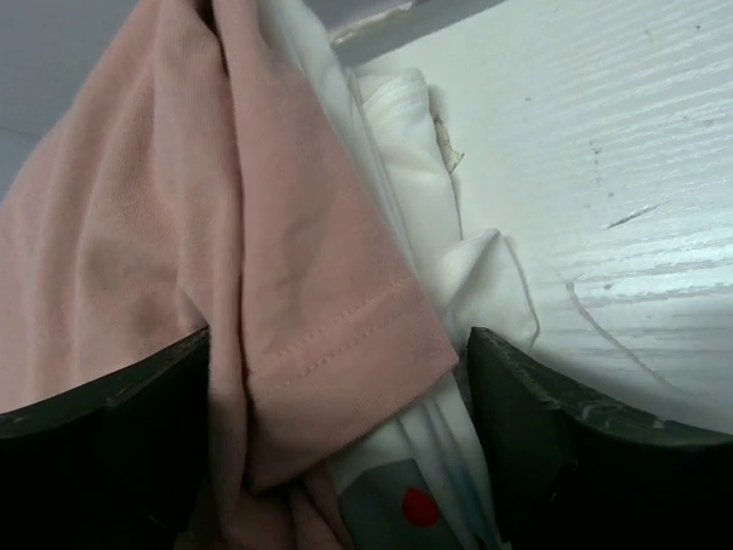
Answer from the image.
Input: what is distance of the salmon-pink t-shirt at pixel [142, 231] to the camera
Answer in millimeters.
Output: approx. 147 mm
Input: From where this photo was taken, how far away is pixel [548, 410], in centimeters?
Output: approx. 8.6 cm
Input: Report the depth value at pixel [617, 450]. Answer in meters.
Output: approx. 0.063 m
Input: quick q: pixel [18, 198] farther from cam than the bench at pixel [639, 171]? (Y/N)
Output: Y
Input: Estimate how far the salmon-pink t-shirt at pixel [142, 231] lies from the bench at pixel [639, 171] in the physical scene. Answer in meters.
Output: approx. 0.145 m
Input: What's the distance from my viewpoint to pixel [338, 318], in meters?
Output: approx. 0.118 m
